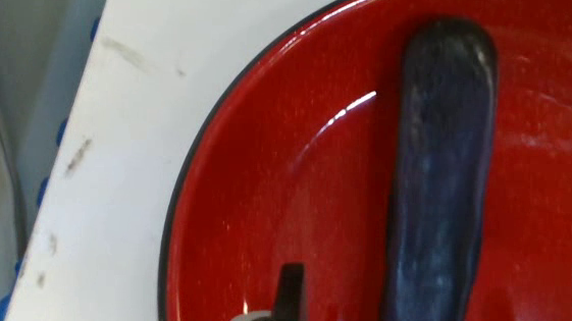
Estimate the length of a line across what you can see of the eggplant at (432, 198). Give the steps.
True span ~ 3.4 cm
Endpoints: (390, 195), (483, 203)
Span in the image = sqrt((483 - 390)**2 + (203 - 195)**2) = 93 px
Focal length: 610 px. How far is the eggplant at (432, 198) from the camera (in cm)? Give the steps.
Depth = focal length * true span / span in the image = 610 * 3.4 / 93 = 22.3 cm
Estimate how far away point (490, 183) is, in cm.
26.0
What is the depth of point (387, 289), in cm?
22.3
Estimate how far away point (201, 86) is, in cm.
28.4
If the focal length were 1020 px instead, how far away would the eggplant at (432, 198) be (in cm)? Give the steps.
Depth = focal length * true span / span in the image = 1020 * 3.4 / 93 = 37.3 cm
